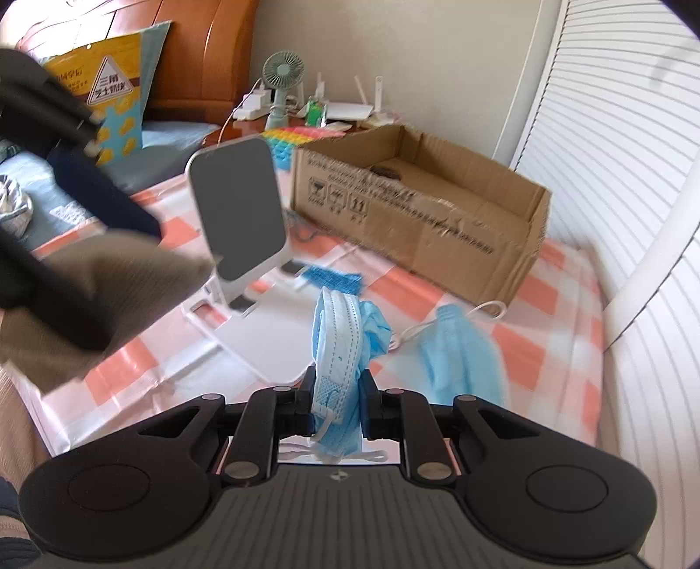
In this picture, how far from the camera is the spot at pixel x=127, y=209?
Approx. 9.6 cm.
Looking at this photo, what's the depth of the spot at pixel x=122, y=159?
Approx. 59.9 cm.
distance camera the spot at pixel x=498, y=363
Approx. 19.5 cm.
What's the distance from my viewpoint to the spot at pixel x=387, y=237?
Approx. 29.8 cm.
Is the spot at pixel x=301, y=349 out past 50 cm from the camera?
No.
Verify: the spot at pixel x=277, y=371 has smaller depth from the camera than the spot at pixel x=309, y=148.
Yes.
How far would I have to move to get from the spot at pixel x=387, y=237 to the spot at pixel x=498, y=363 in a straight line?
Approx. 15.6 cm.
